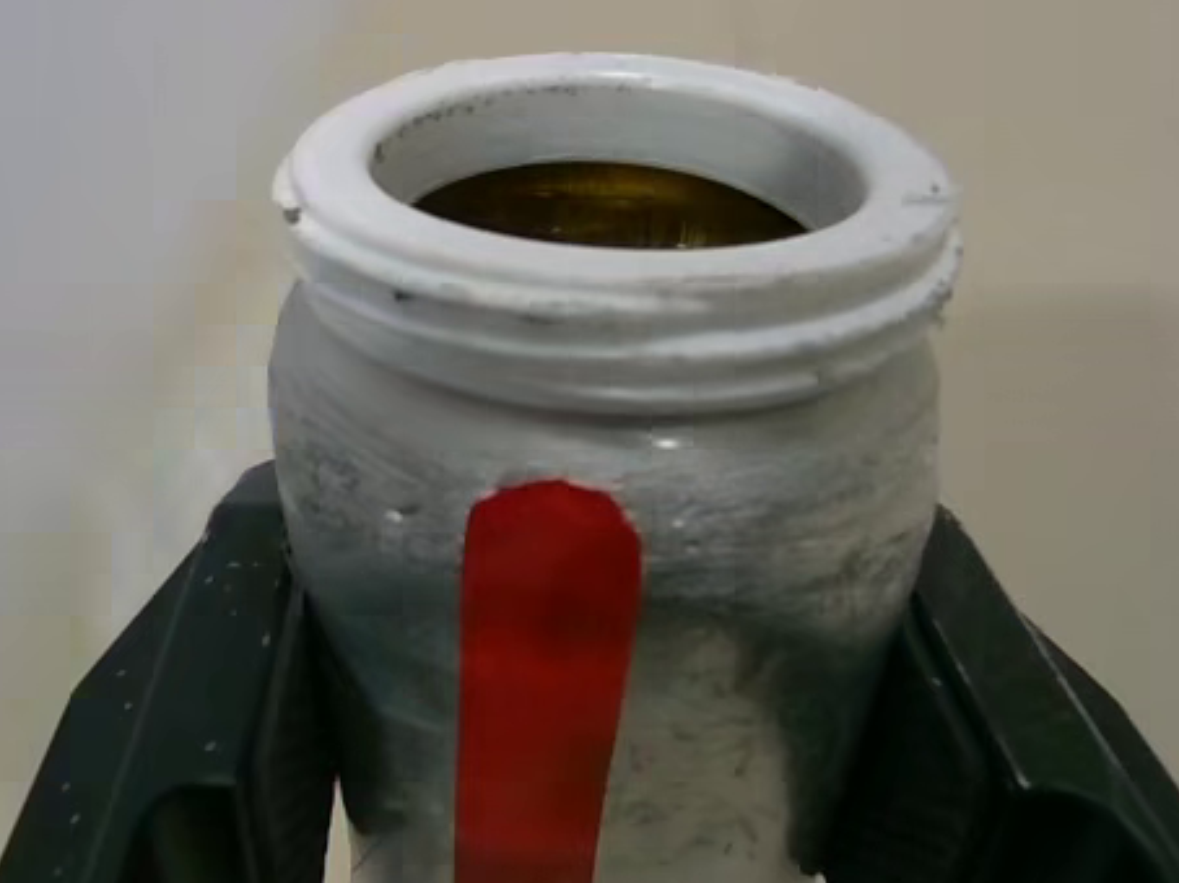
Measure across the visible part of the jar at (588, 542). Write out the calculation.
Actual size ~ 4.0 cm
Endpoints: (294, 542), (923, 542)
Size in the image = 923 - 294 = 629 px
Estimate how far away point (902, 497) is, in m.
0.062
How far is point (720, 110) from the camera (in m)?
0.072
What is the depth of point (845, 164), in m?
0.067
